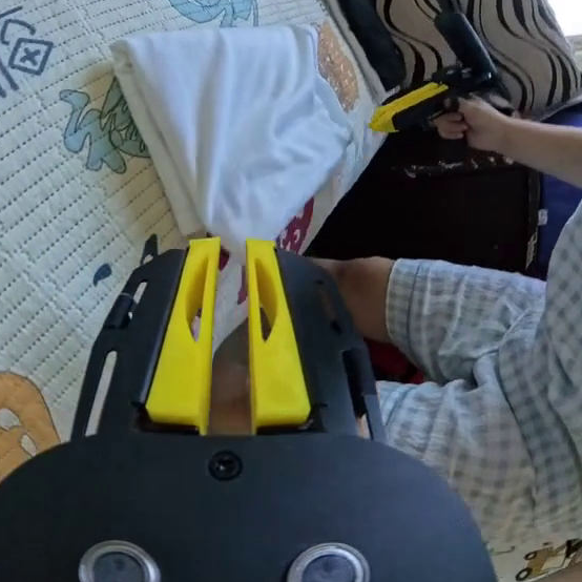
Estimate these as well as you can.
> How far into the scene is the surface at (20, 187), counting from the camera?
11 centimeters
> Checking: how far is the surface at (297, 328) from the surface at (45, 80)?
21 centimeters
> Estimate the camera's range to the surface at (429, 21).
54 centimeters
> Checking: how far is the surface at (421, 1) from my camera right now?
50 centimeters
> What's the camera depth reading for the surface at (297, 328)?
9 centimeters
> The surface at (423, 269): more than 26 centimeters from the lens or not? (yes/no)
yes
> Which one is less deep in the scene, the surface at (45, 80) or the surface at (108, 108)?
the surface at (45, 80)
